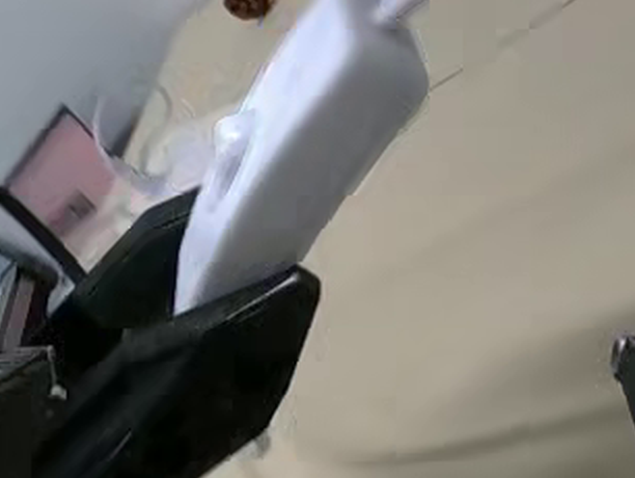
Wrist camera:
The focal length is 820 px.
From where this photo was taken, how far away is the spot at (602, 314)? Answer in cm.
21.2 centimetres
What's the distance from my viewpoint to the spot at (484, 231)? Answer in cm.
27.1 centimetres
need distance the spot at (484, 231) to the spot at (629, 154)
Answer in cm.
5.2 centimetres
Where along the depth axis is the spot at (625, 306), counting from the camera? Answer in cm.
20.8 centimetres
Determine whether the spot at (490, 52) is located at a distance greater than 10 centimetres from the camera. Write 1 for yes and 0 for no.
1
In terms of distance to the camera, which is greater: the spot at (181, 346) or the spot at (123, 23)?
the spot at (123, 23)
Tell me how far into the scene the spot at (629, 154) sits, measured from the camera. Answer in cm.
23.7 centimetres
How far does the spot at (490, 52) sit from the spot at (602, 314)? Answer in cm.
14.9 centimetres
